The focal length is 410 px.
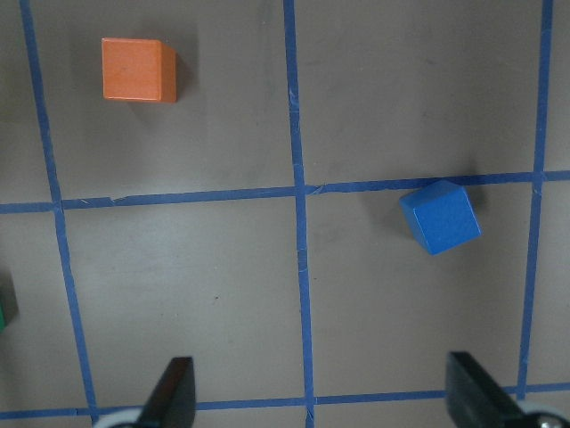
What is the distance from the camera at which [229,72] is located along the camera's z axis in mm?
391

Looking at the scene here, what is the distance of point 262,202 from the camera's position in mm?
417

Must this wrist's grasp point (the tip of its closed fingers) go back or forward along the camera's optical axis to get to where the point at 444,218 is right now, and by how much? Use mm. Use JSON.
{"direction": "forward", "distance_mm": 207}

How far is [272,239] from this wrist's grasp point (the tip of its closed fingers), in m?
0.27

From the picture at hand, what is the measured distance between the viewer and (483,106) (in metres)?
0.40

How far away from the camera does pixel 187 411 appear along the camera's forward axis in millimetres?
136

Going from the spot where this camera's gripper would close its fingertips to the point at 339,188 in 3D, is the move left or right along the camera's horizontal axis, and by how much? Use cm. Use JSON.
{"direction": "right", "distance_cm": 4.1}

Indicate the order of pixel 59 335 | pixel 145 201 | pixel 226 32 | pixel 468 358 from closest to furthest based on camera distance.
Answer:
pixel 468 358
pixel 226 32
pixel 145 201
pixel 59 335

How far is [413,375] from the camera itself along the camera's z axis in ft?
1.50

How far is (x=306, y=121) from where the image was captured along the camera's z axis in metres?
0.40

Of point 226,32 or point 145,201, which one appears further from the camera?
point 145,201

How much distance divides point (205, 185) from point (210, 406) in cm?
25.1

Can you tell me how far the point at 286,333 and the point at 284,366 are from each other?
39 millimetres

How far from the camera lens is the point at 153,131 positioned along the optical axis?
1.322 feet

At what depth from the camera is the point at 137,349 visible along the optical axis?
1.484 feet

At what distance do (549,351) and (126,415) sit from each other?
0.48 m

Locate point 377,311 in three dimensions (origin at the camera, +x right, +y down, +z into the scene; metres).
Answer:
(0.096, 0.104, 0.442)

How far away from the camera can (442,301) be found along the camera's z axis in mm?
439

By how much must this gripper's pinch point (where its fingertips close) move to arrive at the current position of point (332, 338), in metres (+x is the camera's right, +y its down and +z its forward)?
(0.038, 0.077, 0.288)

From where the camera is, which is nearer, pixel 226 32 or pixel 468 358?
pixel 468 358

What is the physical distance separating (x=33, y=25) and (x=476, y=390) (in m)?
0.45

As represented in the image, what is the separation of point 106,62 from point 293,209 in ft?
0.69

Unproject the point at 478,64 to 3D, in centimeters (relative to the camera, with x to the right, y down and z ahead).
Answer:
(18.0, -14.0, 38.8)

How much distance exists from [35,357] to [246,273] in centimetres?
25.5

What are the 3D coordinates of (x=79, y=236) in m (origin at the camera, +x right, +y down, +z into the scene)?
(-0.213, 0.023, 0.426)

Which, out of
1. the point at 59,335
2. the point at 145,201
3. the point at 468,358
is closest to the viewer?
the point at 468,358

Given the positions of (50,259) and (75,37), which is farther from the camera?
(50,259)
